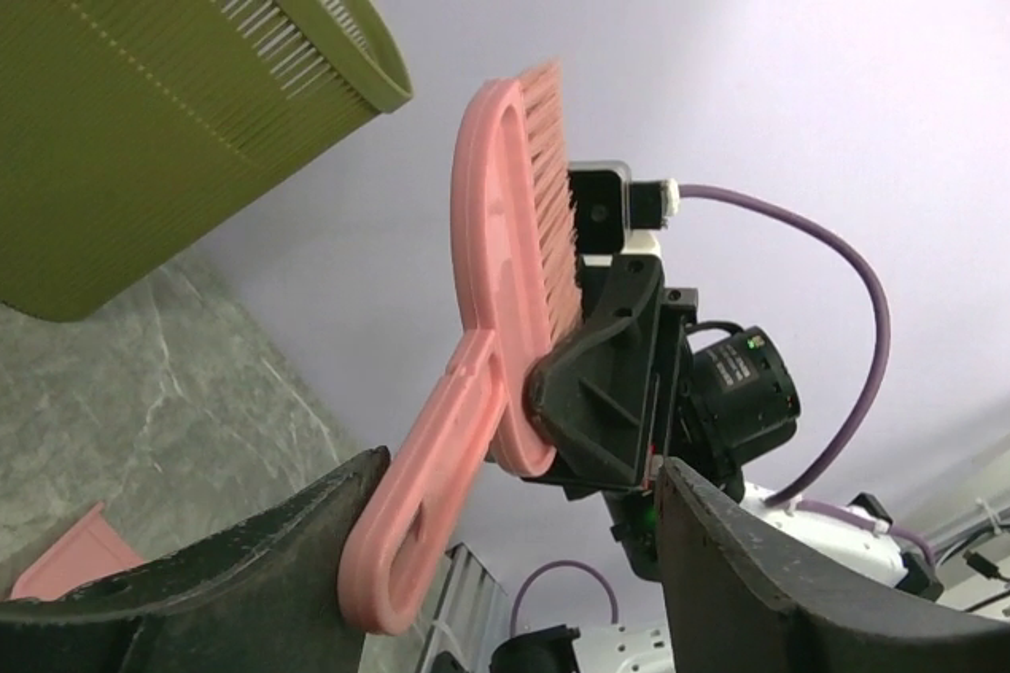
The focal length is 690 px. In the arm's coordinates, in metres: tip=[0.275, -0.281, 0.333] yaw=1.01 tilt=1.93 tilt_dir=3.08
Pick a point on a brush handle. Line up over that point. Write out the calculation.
Brush handle: pixel (407, 524)
Where the gripper would land: below the picture
Offset right in the picture ≈ -0.012 m
Offset up in the picture ≈ -0.026 m (as if seen from straight overhead; perspective puts the point's pixel above the landing spot)
Picture right, in the arm's axes = (cos(yaw), sin(yaw)) = (cos(1.01), sin(1.01)) = (0.532, 0.847)
Picture up, in the arm's axes = (-sin(yaw), cos(yaw)) = (-0.847, 0.532)
Move = offset right × picture right + offset up × picture up = -0.012 × (0.532, 0.847) + (-0.026) × (-0.847, 0.532) = (0.016, -0.024) m
Target = tip + move = (0.275, -0.281) + (0.016, -0.024) = (0.291, -0.305) m
Distance to move = √(0.016² + (-0.024)²) = 0.029 m
Already lined up (within 0.02 m)? 0.029 ≥ 0.02, so no
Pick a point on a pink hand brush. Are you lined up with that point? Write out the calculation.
Pink hand brush: pixel (519, 298)
Where the gripper would land: below the picture
Offset right in the picture ≈ -0.023 m
Offset up in the picture ≈ 0.060 m
Picture right, in the arm's axes = (cos(yaw), sin(yaw)) = (cos(1.01), sin(1.01)) = (0.532, 0.847)
Picture up, in the arm's axes = (-sin(yaw), cos(yaw)) = (-0.847, 0.532)
Move = offset right × picture right + offset up × picture up = -0.023 × (0.532, 0.847) + 0.060 × (-0.847, 0.532) = (-0.063, 0.012) m
Target = tip + move = (0.275, -0.281) + (-0.063, 0.012) = (0.212, -0.269) m
Distance to move = √((-0.063)² + 0.012²) = 0.064 m
Lined up (within 0.02 m)? 0.064 ≥ 0.02, so no
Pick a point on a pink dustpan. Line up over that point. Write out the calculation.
Pink dustpan: pixel (88, 556)
Where the gripper would land: below the picture
Offset right in the picture ≈ -0.042 m
Offset up in the picture ≈ 0.221 m
Picture right, in the arm's axes = (cos(yaw), sin(yaw)) = (cos(1.01), sin(1.01)) = (0.532, 0.847)
Picture up, in the arm's axes = (-sin(yaw), cos(yaw)) = (-0.847, 0.532)
Move = offset right × picture right + offset up × picture up = -0.042 × (0.532, 0.847) + 0.221 × (-0.847, 0.532) = (-0.210, 0.082) m
Target = tip + move = (0.275, -0.281) + (-0.210, 0.082) = (0.065, -0.199) m
Distance to move = √((-0.210)² + 0.082²) = 0.225 m
Already lined up (within 0.02 m)? 0.225 ≥ 0.02, so no
